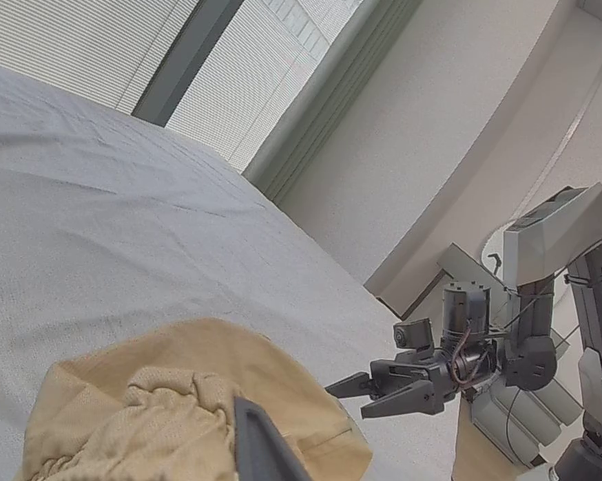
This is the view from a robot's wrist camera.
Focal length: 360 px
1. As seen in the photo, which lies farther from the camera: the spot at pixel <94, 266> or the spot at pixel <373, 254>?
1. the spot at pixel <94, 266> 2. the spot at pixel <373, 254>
2. the spot at pixel <373, 254>
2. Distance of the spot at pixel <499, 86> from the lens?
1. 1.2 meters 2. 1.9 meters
2. 1.9 meters
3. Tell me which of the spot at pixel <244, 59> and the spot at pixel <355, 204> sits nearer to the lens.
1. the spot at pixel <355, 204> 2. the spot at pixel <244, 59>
2. the spot at pixel <244, 59>
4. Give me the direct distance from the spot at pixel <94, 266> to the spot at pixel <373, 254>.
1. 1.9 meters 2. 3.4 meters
1. 1.9 meters
